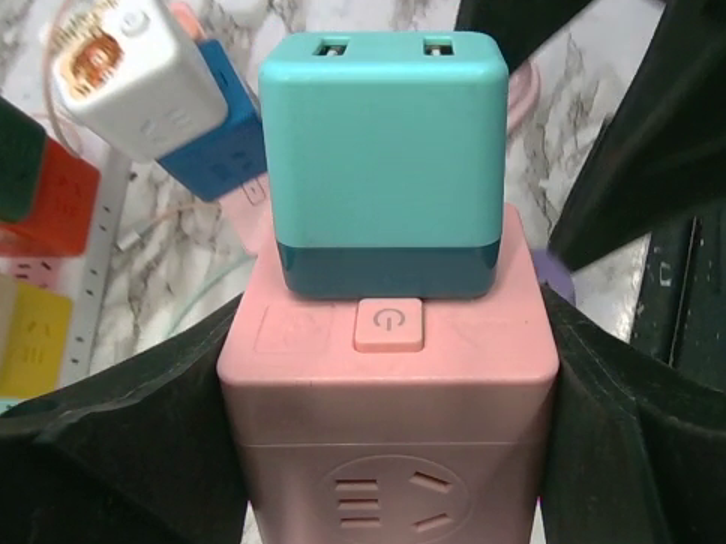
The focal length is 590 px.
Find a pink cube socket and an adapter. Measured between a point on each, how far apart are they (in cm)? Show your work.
Pink cube socket: at (390, 417), depth ≈ 9.9 cm
Adapter: at (384, 122), depth ≈ 9.2 cm
Gap across the image ≈ 4.9 cm
Depth gap = 9.9 − 9.2 = 0.7 cm
Straight-line distance = √(gap across the image² + depth gap²) = √(4.9² + 0.7²) = 4.9 cm
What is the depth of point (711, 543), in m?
0.059
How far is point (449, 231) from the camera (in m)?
0.101
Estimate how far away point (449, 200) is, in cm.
9.9
